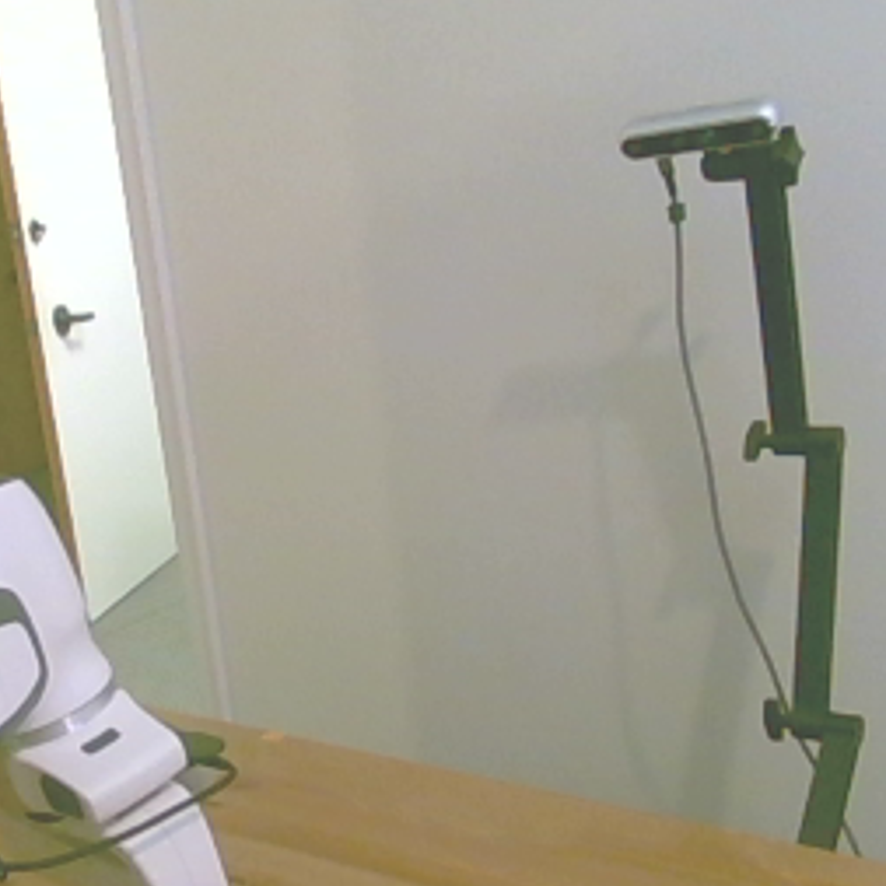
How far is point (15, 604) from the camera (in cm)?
68.3
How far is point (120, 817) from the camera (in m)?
0.706
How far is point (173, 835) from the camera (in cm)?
70.7
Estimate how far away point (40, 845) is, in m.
0.814
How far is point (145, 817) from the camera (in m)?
0.706
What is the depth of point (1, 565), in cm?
69.6
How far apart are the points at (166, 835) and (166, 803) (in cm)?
1.7
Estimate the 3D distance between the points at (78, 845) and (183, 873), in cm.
8.6
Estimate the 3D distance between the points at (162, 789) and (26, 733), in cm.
7.9
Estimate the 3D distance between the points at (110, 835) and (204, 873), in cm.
5.4
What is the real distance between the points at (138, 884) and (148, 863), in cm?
3.2
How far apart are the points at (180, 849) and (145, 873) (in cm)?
2.2
